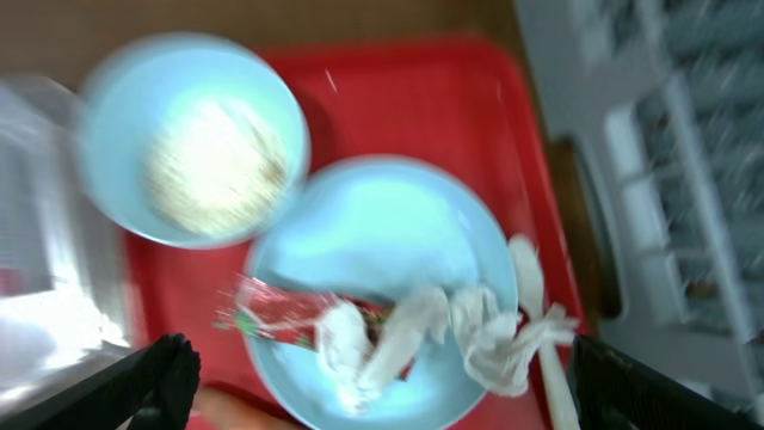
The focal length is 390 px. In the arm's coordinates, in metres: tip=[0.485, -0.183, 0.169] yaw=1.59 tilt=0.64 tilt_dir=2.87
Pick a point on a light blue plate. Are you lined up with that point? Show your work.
Light blue plate: at (386, 231)
Spot straight below the gripper: (330, 308)
Offset right in the image ≈ 0.041 m
Offset up in the image ≈ 0.051 m
Image right, in the arm's axes = (cos(yaw), sin(yaw)) = (cos(1.59), sin(1.59)) = (-0.019, 1.000)
Image up, in the arm's axes = (-sin(yaw), cos(yaw)) = (-1.000, -0.019)
Move = offset right × image right + offset up × image up = 0.041 × (-0.019, 1.000) + 0.051 × (-1.000, -0.019) = (-0.052, 0.040) m
Goal = tip + move = (0.485, -0.183) + (-0.052, 0.040) = (0.433, -0.143) m
Distance to move = √((-0.052)² + 0.040²) = 0.066 m
Lined up (within 0.02 m)? 0.066 ≥ 0.02, so no
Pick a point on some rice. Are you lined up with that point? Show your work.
Rice: at (216, 163)
Spot straight below the gripper: (330, 308)
Offset right in the image ≈ -0.074 m
Offset up in the image ≈ 0.090 m
Image right, in the arm's axes = (cos(yaw), sin(yaw)) = (cos(1.59), sin(1.59)) = (-0.019, 1.000)
Image up, in the arm's axes = (-sin(yaw), cos(yaw)) = (-1.000, -0.019)
Move = offset right × image right + offset up × image up = -0.074 × (-0.019, 1.000) + 0.090 × (-1.000, -0.019) = (-0.089, -0.076) m
Goal = tip + move = (0.485, -0.183) + (-0.089, -0.076) = (0.396, -0.259) m
Distance to move = √((-0.089)² + (-0.076)²) = 0.117 m
Lined up (within 0.02 m)? 0.117 ≥ 0.02, so no
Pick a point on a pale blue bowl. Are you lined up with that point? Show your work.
Pale blue bowl: at (176, 69)
Spot straight below the gripper: (330, 308)
Offset right in the image ≈ -0.096 m
Offset up in the image ≈ 0.140 m
Image right, in the arm's axes = (cos(yaw), sin(yaw)) = (cos(1.59), sin(1.59)) = (-0.019, 1.000)
Image up, in the arm's axes = (-sin(yaw), cos(yaw)) = (-1.000, -0.019)
Move = offset right × image right + offset up × image up = -0.096 × (-0.019, 1.000) + 0.140 × (-1.000, -0.019) = (-0.138, -0.099) m
Goal = tip + move = (0.485, -0.183) + (-0.138, -0.099) = (0.347, -0.282) m
Distance to move = √((-0.138)² + (-0.099)²) = 0.170 m
Lined up (within 0.02 m)? 0.170 ≥ 0.02, so no
